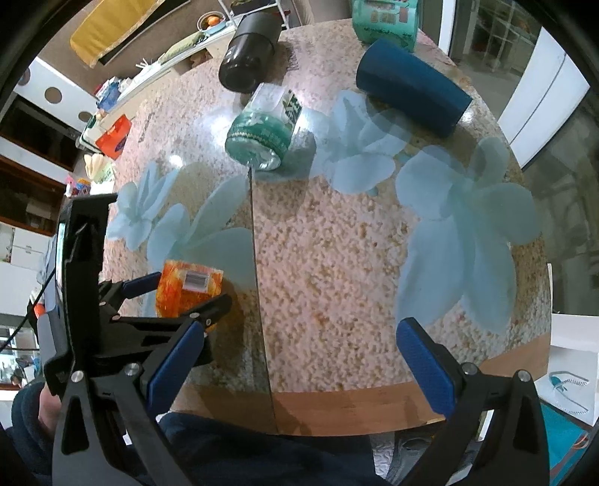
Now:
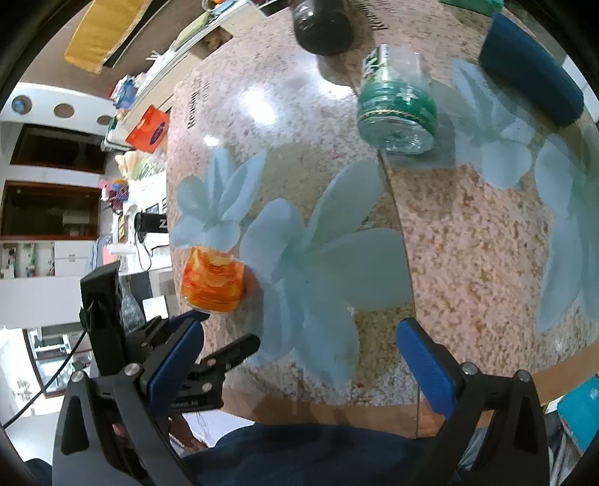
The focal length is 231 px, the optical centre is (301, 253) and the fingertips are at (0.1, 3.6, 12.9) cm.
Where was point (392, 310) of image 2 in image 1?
[240, 295]
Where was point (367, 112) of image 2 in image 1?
[230, 136]
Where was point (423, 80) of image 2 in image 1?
[278, 110]
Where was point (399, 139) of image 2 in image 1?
[252, 157]
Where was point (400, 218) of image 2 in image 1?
[253, 219]
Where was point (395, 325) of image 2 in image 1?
[243, 309]
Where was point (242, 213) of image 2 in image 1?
[155, 214]
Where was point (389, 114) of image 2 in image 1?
[243, 137]
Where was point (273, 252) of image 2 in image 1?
[167, 244]
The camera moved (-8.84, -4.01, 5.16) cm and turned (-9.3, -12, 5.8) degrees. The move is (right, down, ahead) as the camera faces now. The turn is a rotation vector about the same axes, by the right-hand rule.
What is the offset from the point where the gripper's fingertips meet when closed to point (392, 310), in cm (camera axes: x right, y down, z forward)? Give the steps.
Match in image 1: (240, 295)
Lens distortion: too large to triangulate
Estimated depth ≈ 18.3 cm
Right of the camera ≈ 7.9 cm
Down from the camera ≈ 4.9 cm
Offset = (right, down, depth) - fingertips = (7.9, 4.9, 18.3) - (0.1, 3.6, 12.9) = (7.8, 1.3, 5.4) cm
Between the fingers? no
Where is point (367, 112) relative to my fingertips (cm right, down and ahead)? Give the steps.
Match in image 1: (230, 136)
Lens distortion: too large to triangulate
Estimated depth ≈ 13.1 cm
Right of the camera ≈ 4.5 cm
Down from the camera ≈ -9.7 cm
Offset = (right, down, depth) - fingertips = (4.5, -9.7, 13.1) - (0.1, 3.6, 12.9) = (4.4, -13.3, 0.2) cm
Between the fingers? no
